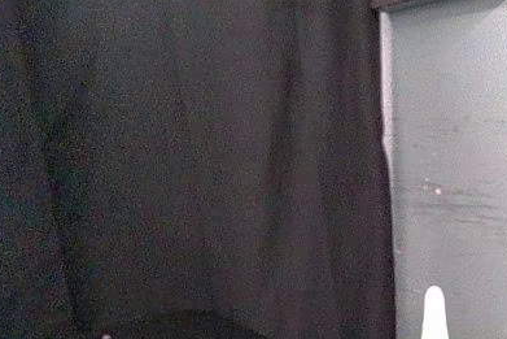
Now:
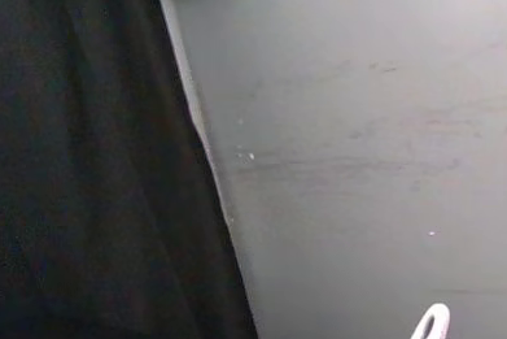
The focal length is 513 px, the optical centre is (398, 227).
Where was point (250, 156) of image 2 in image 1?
[437, 191]
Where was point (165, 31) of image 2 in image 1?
[378, 54]
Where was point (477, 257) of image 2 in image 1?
out of view
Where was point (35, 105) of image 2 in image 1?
[249, 108]
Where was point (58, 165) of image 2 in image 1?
[255, 168]
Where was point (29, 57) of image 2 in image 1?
[255, 62]
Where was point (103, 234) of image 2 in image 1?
[277, 242]
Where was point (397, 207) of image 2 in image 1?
out of view
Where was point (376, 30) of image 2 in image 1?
out of view
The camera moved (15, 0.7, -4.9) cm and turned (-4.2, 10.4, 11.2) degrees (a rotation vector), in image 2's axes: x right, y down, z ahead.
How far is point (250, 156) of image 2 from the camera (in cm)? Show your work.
Match in image 1: (437, 191)
Lens distortion: small
Without the rotation = (437, 191) rotated by (4.2, -10.4, -11.2) degrees = (333, 155)
Disparity in x = 333 − 250 = 83 px
Pixels from centre = 333 − 398 = -65 px
Depth = (focal length × move right − pixels from centre × move ahead) / disparity = (513 × 15 − (-65) × (-4.9)) / 83 = (7695 − 318.5) / 83 = 7376.5 / 83 = 88.9 cm
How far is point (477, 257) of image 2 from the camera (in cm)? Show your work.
Match in image 1: out of view, so can't triangulate
Depth ≈ 73.8 cm
